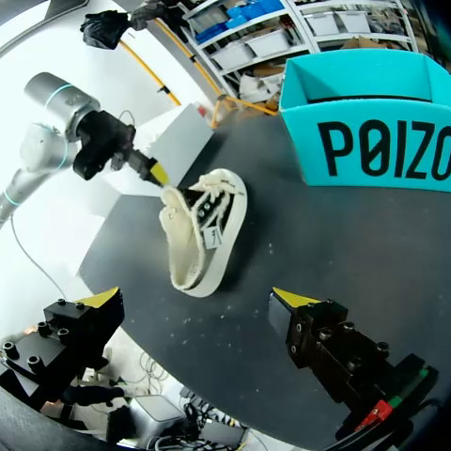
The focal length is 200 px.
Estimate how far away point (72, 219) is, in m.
1.43
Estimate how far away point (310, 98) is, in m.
0.38
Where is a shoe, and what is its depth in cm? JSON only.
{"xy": [201, 230], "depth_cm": 30.3}
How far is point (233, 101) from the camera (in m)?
2.11
